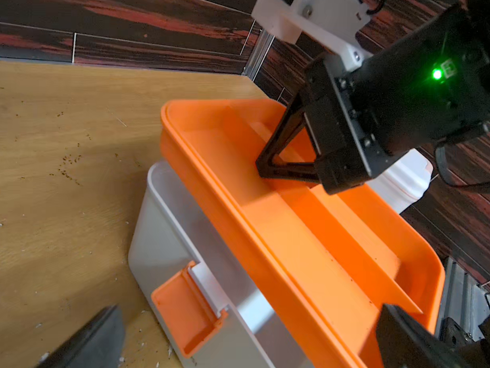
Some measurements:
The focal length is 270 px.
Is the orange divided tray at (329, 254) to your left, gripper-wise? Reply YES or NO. NO
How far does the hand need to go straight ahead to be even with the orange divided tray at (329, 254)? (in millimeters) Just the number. 99
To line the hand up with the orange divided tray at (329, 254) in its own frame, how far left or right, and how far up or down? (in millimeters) right by 67, down by 65
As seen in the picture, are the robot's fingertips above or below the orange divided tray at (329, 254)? below
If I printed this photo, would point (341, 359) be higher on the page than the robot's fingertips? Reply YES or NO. NO
